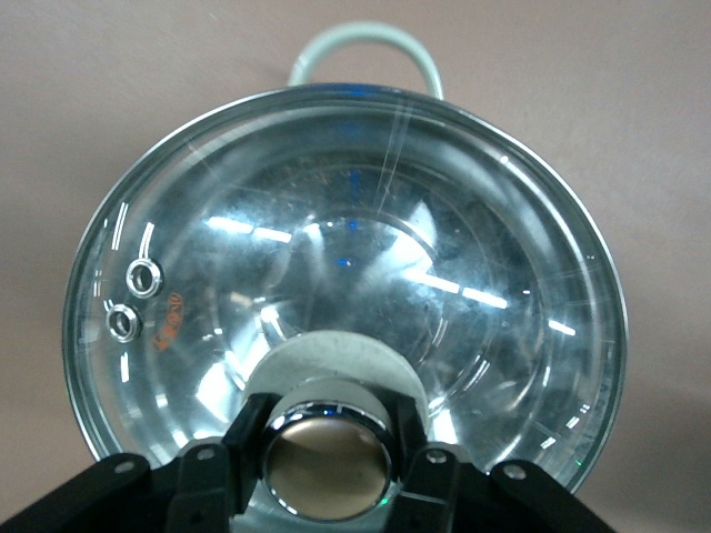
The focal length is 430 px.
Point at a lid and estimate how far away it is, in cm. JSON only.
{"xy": [363, 210], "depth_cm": 19.8}
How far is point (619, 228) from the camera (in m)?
0.324
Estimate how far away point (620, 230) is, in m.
0.325
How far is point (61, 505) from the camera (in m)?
0.092
